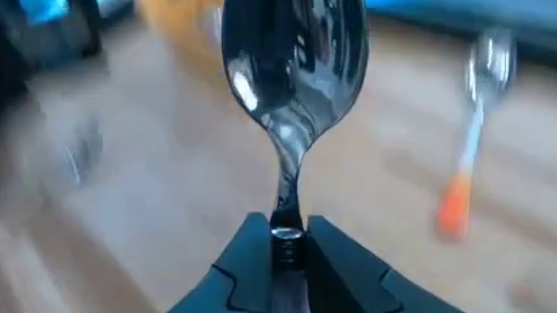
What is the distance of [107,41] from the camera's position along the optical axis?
53.2 centimetres

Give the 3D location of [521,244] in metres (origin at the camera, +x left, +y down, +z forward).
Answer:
(-0.138, 0.050, 0.246)

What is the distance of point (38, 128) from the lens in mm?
434

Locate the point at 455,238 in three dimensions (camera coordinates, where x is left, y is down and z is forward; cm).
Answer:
(-10.6, 4.9, 25.7)

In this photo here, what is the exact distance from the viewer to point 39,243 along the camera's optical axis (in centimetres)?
32.4

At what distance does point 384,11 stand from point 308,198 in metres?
0.223

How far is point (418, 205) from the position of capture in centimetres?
27.7

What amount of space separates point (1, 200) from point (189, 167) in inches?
7.12

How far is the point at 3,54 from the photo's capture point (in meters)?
0.170

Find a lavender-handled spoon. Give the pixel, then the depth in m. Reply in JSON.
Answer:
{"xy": [295, 8], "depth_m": 0.102}

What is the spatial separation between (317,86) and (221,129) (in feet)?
0.881

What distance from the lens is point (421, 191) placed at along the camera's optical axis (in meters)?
0.284

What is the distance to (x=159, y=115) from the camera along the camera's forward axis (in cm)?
40.2

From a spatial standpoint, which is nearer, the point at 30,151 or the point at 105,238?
the point at 105,238

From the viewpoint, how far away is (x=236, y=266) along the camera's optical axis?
73 mm

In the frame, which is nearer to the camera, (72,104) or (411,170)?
(411,170)

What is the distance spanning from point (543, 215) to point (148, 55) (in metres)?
0.413

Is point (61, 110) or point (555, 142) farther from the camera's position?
point (61, 110)
